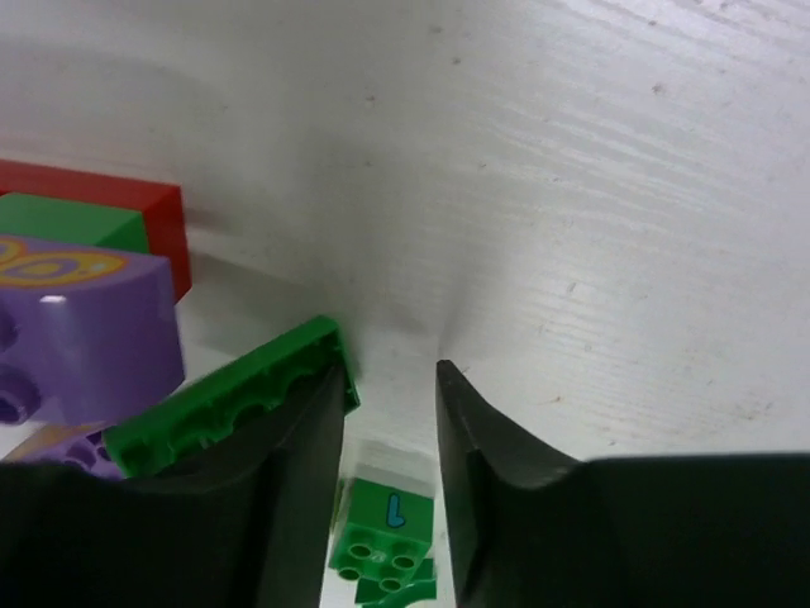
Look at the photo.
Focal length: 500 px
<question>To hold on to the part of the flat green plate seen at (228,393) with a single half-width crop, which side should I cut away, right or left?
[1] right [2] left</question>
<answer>1</answer>
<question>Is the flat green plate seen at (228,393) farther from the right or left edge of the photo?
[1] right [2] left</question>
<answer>1</answer>
